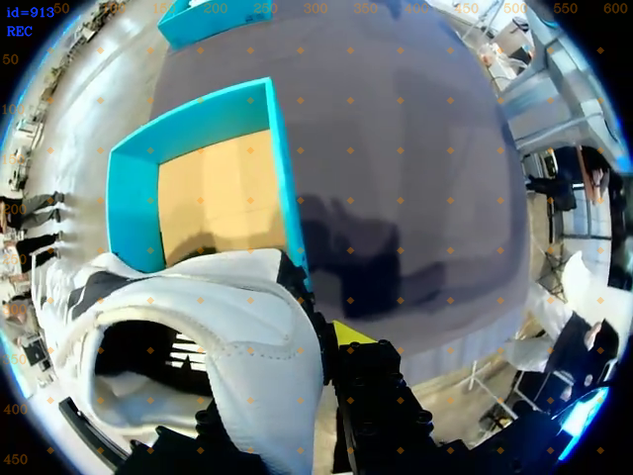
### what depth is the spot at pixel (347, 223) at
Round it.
about 35 centimetres

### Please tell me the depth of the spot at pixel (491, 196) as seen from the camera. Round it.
about 35 centimetres

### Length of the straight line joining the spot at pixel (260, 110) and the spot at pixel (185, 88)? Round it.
about 29 centimetres

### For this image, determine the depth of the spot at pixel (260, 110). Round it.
about 26 centimetres

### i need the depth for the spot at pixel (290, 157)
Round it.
about 34 centimetres

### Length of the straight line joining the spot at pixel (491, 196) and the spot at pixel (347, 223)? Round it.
about 36 centimetres

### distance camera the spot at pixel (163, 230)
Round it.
about 34 centimetres

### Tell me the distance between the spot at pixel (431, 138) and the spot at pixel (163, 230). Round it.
about 57 centimetres

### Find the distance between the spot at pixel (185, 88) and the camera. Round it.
about 32 centimetres

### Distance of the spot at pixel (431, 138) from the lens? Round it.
about 34 centimetres

